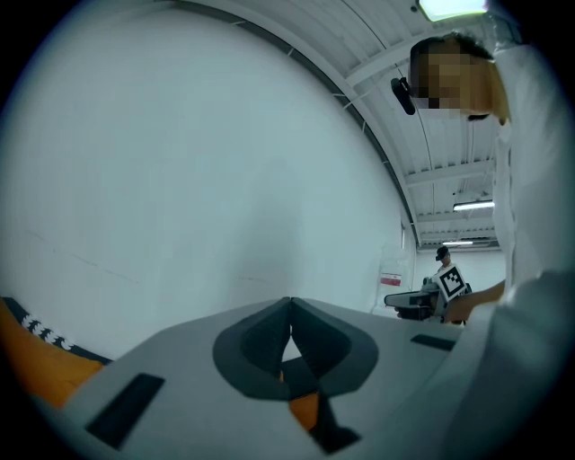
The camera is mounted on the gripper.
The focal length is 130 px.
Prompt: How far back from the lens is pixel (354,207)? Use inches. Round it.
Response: Approx. 34 inches

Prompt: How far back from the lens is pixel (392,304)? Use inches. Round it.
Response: Approx. 10 inches

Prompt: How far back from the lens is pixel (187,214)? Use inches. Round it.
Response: Approx. 13 inches

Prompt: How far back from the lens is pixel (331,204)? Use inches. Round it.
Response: Approx. 28 inches

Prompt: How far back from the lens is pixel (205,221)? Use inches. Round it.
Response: Approx. 14 inches

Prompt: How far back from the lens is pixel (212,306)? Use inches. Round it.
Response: Approx. 13 inches

